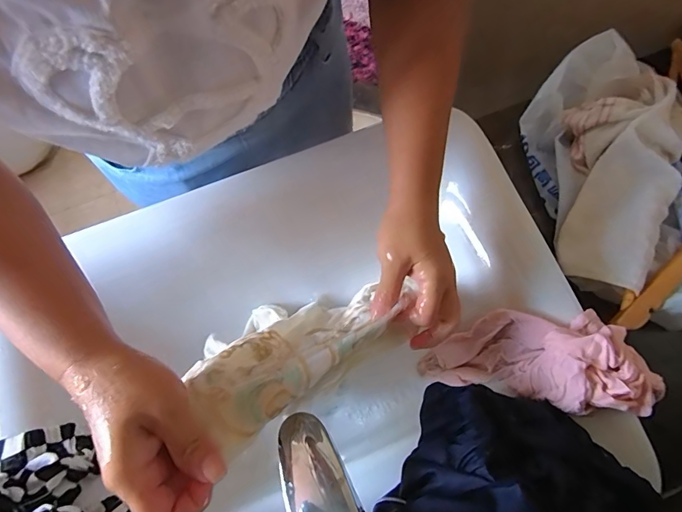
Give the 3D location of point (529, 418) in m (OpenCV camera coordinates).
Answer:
(0.150, 0.128, 0.311)

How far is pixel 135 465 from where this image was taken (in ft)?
0.771

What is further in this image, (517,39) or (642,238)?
(517,39)

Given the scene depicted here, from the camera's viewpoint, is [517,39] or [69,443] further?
[517,39]

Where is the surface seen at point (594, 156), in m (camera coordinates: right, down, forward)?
(0.306, -0.120, 0.471)

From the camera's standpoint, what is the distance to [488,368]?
0.407m

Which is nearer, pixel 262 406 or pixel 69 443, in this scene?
pixel 262 406

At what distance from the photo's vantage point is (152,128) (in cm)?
26.7

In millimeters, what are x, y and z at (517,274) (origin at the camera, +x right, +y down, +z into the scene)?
(180, 19, 400)

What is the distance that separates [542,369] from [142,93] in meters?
0.367

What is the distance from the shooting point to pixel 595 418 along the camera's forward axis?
13.81 inches

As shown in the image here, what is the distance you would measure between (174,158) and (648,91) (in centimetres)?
53.7

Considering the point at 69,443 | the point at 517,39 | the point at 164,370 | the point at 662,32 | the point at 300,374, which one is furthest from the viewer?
the point at 517,39

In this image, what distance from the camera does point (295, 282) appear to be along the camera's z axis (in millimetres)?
556

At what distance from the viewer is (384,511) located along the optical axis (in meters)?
0.322

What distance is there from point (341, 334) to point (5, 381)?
0.324 meters

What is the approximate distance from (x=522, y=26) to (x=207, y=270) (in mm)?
610

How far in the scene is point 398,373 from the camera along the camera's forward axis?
480 mm

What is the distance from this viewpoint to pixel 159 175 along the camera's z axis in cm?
44.9

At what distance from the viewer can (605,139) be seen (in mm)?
460

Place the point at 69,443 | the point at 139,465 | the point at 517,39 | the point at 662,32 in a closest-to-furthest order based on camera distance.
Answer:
the point at 139,465, the point at 69,443, the point at 662,32, the point at 517,39

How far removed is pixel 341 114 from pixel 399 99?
231 mm

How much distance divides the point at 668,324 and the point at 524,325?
0.223 metres
